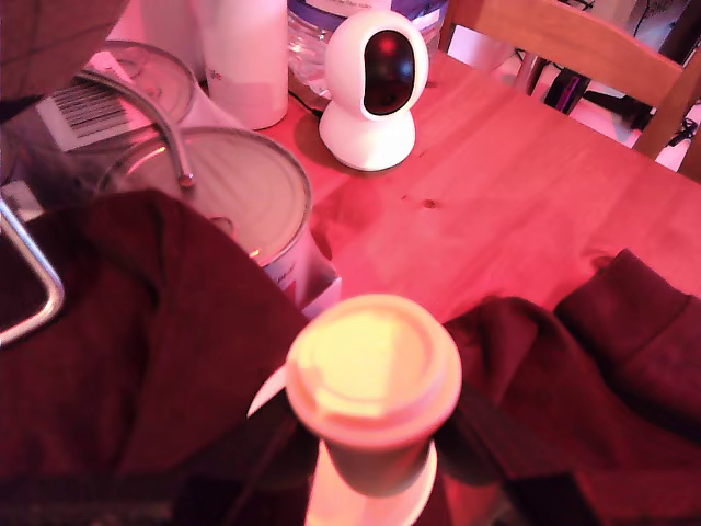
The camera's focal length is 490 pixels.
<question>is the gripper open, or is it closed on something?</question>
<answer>it looks closed around the small object with the round pale top.</answer>
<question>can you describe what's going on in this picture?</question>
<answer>a wooden table under reddish light has a rounded white camera-like device with a dark front, some cans and a white bottle on it, with dark red fabric bunched up nearer the camera. at the bottom, a small round object with a pale, yellowish top sits at the gripper. part of a wooden chair shows at the top right.</answer>
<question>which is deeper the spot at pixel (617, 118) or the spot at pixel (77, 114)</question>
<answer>the spot at pixel (617, 118)</answer>
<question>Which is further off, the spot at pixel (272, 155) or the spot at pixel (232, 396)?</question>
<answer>the spot at pixel (272, 155)</answer>
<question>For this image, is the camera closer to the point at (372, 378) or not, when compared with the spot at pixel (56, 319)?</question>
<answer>yes</answer>
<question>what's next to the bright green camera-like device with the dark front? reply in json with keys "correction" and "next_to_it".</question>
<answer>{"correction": "the device is white, not bright green", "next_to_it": "a white bottle"}</answer>
